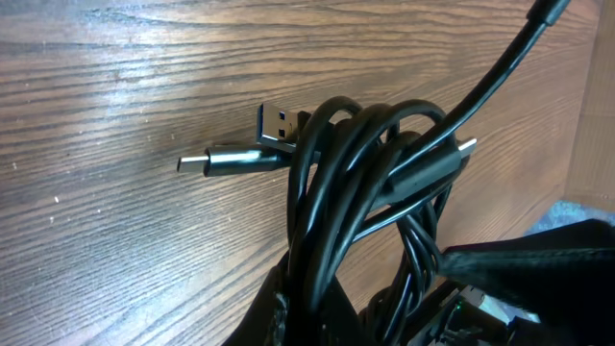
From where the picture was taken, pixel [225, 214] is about 21.8 centimeters away.
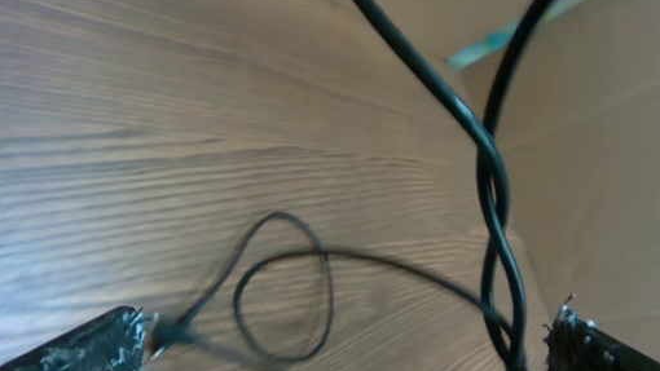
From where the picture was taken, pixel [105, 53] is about 33.9 centimeters away.
